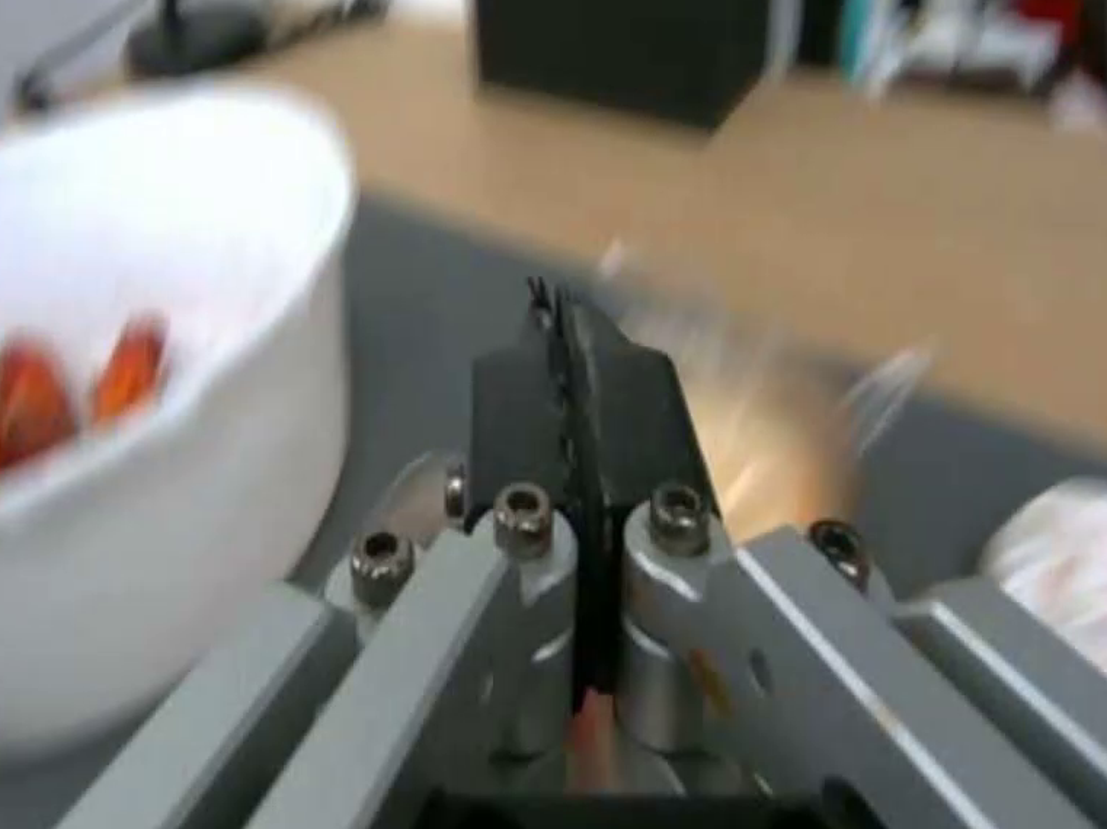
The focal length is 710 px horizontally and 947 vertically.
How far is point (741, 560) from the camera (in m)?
0.076
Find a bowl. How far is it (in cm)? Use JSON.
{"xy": [0, 623], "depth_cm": 19.1}
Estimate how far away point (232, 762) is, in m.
0.062
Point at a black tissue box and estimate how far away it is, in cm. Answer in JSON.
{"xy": [650, 26], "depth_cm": 49.4}
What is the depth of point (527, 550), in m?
0.091
